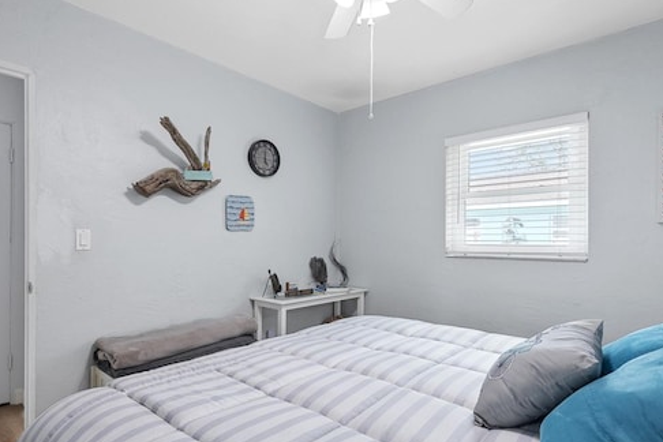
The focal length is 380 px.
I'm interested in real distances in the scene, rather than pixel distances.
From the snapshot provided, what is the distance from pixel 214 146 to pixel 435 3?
1813mm

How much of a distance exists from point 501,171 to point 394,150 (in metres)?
0.96

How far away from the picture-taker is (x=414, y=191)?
11.1ft

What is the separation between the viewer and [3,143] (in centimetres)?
285

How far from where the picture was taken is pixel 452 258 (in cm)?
313

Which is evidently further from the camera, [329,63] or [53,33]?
[329,63]

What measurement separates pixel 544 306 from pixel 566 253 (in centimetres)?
40

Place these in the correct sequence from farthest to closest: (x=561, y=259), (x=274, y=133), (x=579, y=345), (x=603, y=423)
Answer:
(x=274, y=133)
(x=561, y=259)
(x=579, y=345)
(x=603, y=423)

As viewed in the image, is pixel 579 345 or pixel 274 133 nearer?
pixel 579 345

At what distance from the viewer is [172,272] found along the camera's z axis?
8.52 feet

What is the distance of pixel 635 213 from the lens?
240 cm

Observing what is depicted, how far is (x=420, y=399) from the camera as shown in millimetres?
1223

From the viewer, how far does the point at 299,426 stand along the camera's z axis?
3.44 feet

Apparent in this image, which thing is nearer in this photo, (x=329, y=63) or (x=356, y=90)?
(x=329, y=63)

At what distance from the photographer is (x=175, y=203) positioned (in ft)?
8.67

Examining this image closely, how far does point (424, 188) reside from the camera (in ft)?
10.9

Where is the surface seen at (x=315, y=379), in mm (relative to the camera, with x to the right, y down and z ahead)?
(-59, 588, 1373)

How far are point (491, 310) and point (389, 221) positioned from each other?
3.78 feet

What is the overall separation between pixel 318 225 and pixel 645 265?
2.48 m

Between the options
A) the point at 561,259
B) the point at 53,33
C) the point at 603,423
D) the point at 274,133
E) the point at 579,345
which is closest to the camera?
the point at 603,423

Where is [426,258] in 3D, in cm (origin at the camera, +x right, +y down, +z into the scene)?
(81, 33, 328)

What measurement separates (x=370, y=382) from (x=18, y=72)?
2.35m

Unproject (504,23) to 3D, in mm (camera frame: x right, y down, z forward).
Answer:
(1046, -1192, 2404)
